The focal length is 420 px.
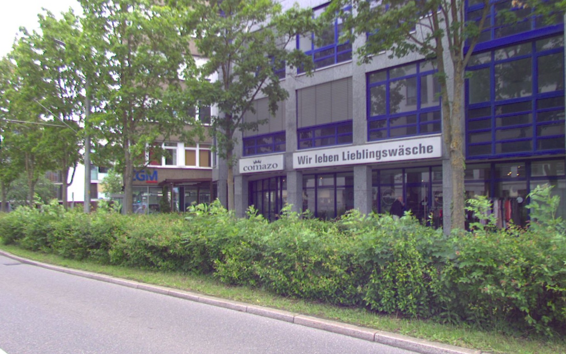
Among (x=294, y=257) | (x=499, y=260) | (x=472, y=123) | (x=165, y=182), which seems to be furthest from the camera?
(x=165, y=182)

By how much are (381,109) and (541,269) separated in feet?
49.4

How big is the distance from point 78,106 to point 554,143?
2425cm

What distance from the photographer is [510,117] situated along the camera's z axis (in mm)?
14064

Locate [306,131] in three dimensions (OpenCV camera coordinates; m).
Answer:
(1.08, -2.02, 19.41)

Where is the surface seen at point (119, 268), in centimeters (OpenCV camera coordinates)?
(-386, 211, 1000)

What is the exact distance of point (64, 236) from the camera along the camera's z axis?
12.3m

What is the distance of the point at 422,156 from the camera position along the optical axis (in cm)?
1526

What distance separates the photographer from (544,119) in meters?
13.5

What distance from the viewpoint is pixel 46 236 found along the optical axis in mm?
13878

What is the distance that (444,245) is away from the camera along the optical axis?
5.36m

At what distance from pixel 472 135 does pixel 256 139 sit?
10472 millimetres

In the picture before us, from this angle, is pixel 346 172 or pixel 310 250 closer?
pixel 310 250

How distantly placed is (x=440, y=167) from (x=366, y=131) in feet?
12.3

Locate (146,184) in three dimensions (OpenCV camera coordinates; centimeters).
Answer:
(-1001, 54, 3134)

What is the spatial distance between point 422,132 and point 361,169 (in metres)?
2.80

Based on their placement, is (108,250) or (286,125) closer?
(108,250)

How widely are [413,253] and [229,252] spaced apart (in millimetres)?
3585

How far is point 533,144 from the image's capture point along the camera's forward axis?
44.1 feet

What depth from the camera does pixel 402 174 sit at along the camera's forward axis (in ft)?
66.3

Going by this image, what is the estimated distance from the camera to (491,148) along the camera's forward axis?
1434 cm

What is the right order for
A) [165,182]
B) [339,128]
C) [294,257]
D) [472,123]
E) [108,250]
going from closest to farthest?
[294,257] → [108,250] → [472,123] → [339,128] → [165,182]

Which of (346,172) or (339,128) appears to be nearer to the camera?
(339,128)
